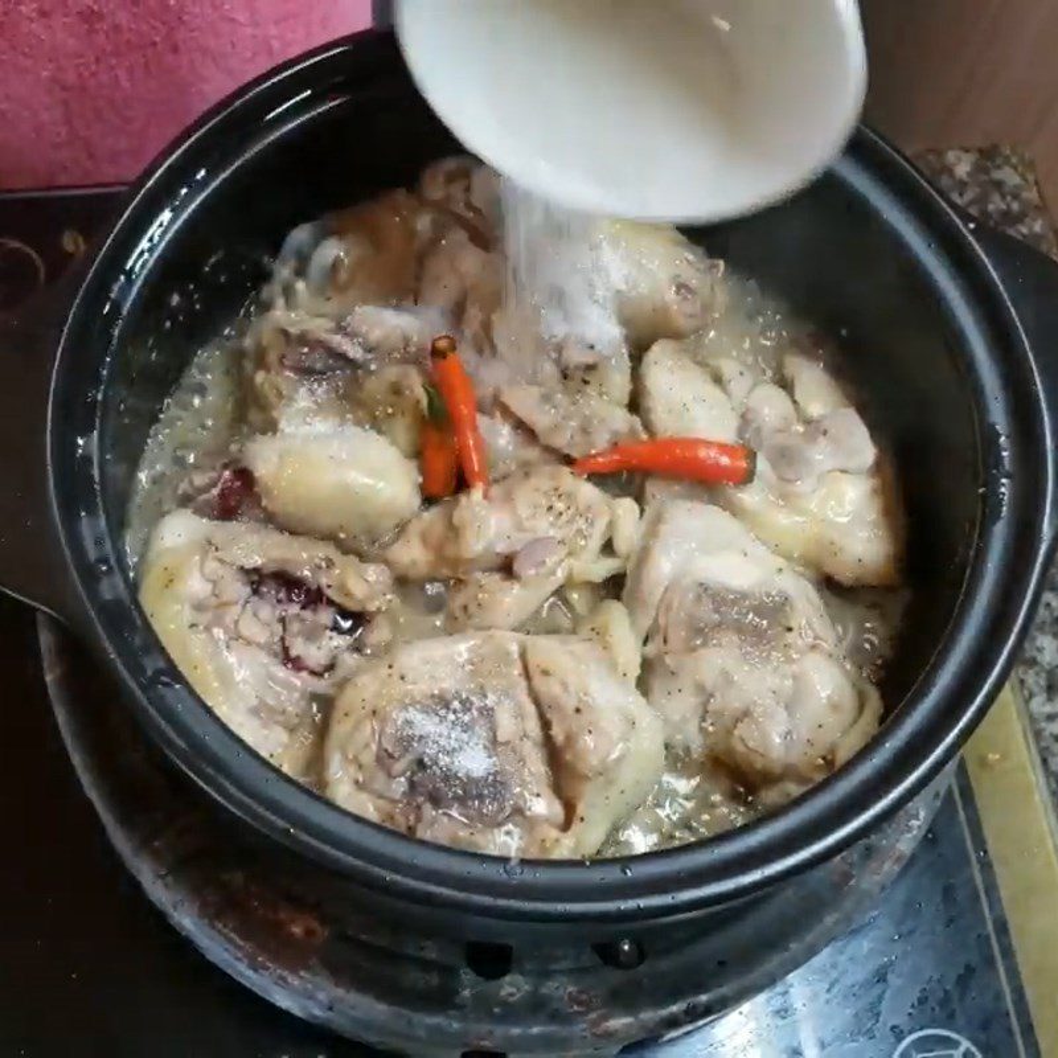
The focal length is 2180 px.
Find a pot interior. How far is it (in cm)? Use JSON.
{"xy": [792, 253], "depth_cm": 61.7}
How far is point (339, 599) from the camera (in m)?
0.562
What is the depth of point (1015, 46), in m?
0.707
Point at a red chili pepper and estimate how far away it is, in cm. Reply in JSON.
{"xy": [676, 460], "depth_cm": 58.3}
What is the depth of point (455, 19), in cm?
51.9
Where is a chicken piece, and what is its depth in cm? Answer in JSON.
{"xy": [493, 743], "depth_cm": 53.5}
